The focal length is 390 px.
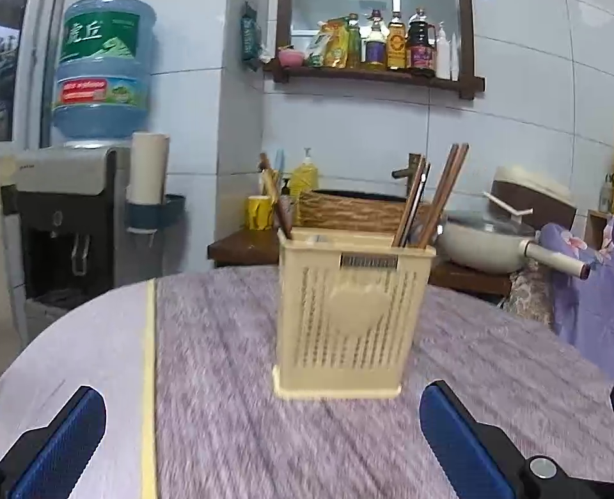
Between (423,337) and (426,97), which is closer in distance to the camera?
(423,337)

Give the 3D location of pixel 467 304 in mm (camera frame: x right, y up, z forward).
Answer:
(306, -99, 693)

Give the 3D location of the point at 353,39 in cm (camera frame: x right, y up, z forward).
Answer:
(17.3, 71.2, 119.2)

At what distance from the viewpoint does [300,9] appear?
1278 millimetres

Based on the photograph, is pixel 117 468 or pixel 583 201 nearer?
pixel 117 468

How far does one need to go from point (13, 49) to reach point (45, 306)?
0.760m

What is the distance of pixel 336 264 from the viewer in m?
0.336

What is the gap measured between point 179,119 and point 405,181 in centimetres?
77.5

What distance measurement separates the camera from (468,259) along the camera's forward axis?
929mm

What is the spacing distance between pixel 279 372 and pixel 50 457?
0.347 m

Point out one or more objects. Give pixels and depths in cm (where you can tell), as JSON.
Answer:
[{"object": "cream plastic utensil holder", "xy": [345, 319], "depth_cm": 35.1}, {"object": "wooden-handled utensil", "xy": [274, 194], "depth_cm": 37.4}, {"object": "water dispenser", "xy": [70, 223]}]

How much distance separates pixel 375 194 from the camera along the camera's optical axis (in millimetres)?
1277

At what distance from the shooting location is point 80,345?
0.405 metres

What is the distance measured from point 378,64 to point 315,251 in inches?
42.94

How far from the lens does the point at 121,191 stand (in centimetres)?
83.0

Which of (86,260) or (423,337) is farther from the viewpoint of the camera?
(86,260)

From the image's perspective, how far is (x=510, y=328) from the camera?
0.588 m

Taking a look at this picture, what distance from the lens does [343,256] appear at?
33.5cm
